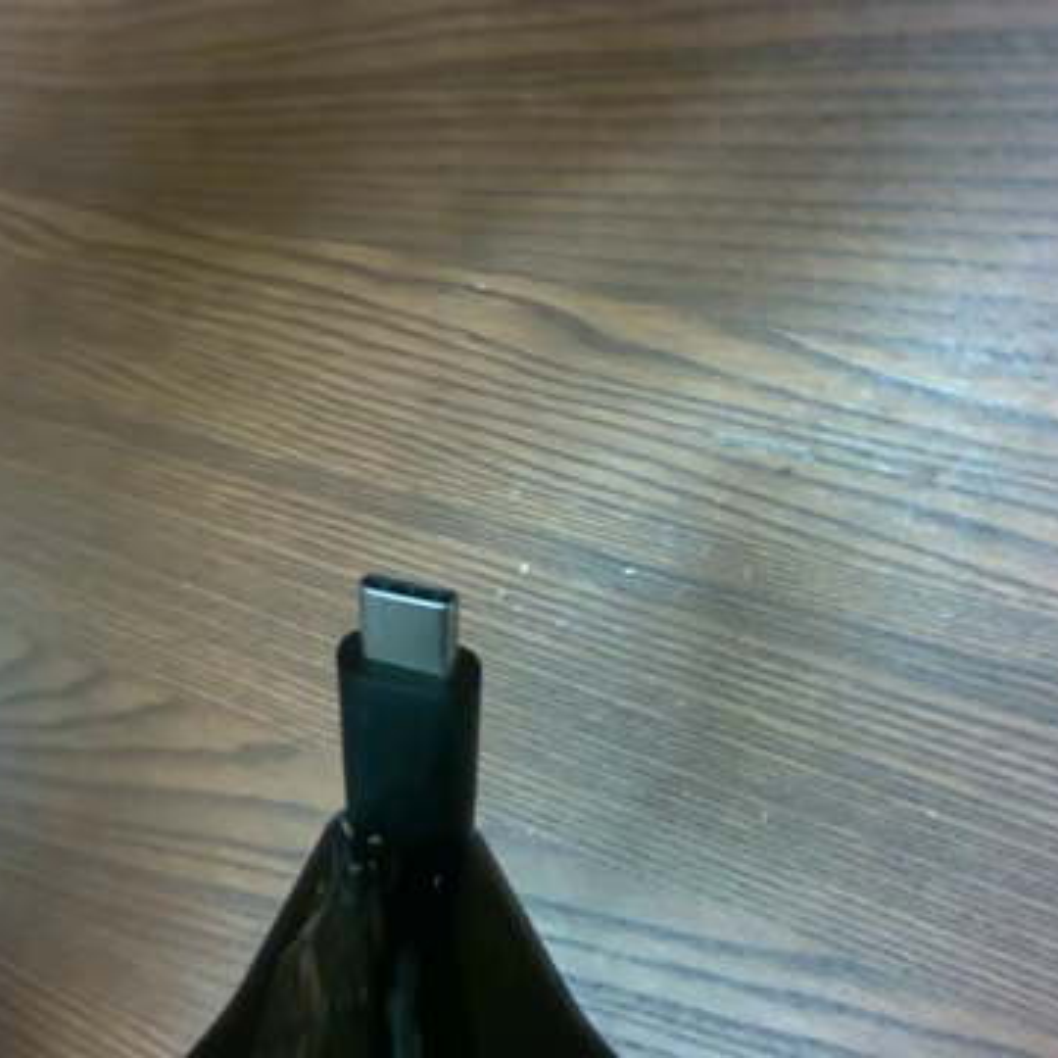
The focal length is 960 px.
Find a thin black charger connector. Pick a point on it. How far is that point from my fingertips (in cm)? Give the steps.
Where the fingertips would meet: pixel (427, 876), depth ≈ 9.5 cm
Thin black charger connector: pixel (409, 671), depth ≈ 8.1 cm
Forward = object depth − fingertip depth = 8.1 − 9.5 = -1.4 cm
Right of the fingertips ≈ -0.1 cm
Down from the fingertips ≈ -2.2 cm
Total distance = √(forward² + right² + down²) = √((-1.4)² + (-0.1)² + (-2.2)²) = 2.6 cm
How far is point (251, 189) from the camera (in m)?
0.323
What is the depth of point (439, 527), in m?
0.301
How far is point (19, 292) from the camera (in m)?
0.357
